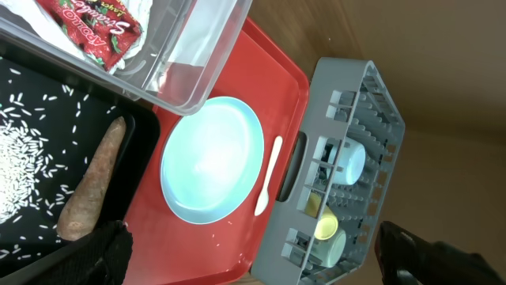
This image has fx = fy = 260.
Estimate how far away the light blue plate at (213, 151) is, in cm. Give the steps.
Physical size ≈ 18.6 cm
Opposite edges: (182, 218), (241, 101)
Apparent size = sqrt((241 - 182)^2 + (218 - 101)^2) = 131 px
Distance from the camera = focal length * physical size / apparent size = 260 * 18.6 / 131 = 36.9 cm
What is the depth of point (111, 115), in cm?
26.4
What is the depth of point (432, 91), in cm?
70.3
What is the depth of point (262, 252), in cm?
50.4
